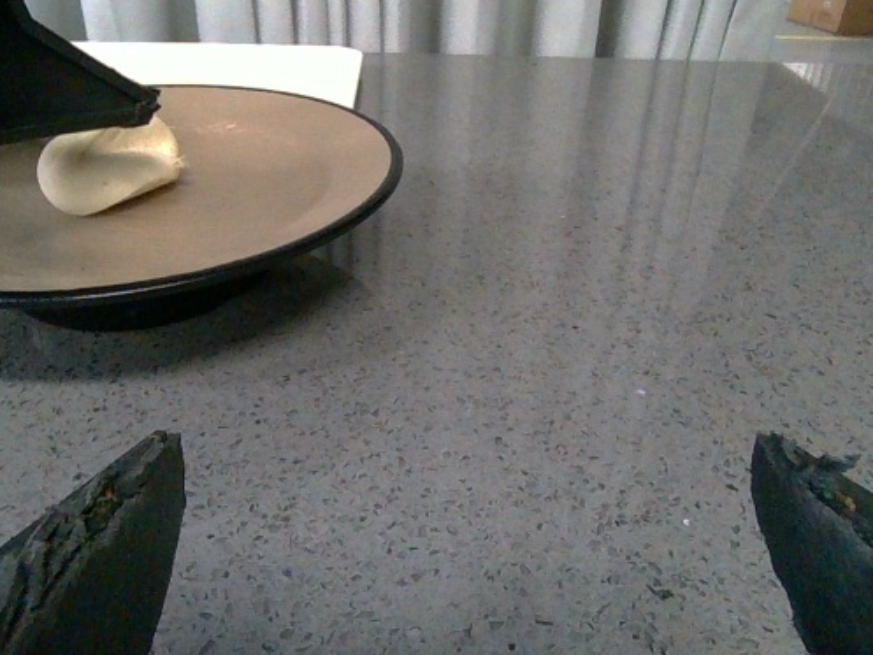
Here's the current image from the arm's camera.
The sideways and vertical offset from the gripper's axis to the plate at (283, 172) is 60 millimetres to the left and 42 millimetres down.
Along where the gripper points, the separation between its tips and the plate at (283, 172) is 232 millimetres.
